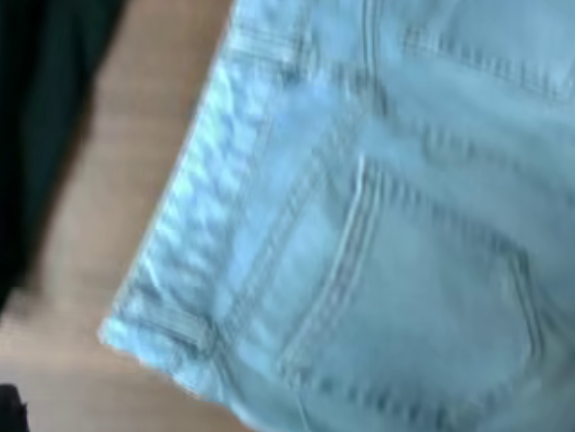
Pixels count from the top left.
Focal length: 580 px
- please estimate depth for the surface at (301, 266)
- approx. 32.6 centimeters
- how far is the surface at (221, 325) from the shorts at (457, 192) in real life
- approx. 15.5 centimeters
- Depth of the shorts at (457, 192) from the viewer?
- approx. 33.5 centimeters
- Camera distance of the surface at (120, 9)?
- approx. 31.3 centimeters
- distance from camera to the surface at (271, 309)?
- approx. 32.5 centimeters
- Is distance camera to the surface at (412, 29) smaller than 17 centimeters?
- nope
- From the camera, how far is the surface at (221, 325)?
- approx. 32.2 centimeters
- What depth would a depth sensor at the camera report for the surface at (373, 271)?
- approx. 33.0 centimeters
